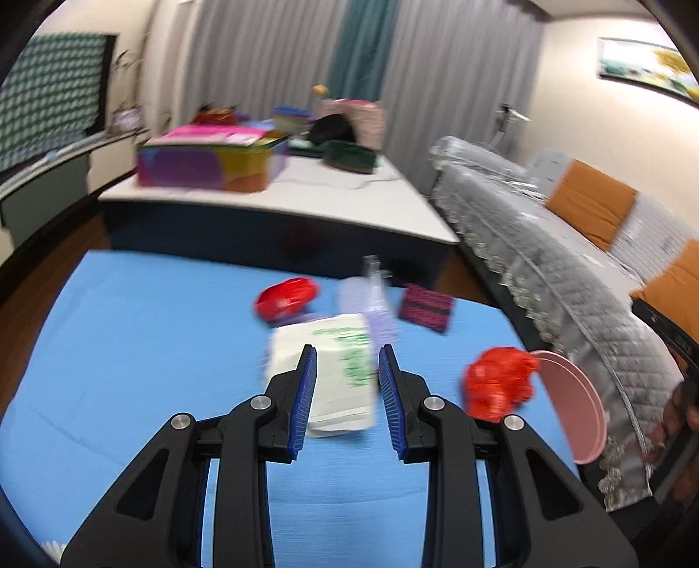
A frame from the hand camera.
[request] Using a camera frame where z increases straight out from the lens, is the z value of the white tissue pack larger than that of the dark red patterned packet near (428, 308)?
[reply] no
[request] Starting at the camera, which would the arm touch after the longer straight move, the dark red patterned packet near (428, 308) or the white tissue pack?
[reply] the dark red patterned packet
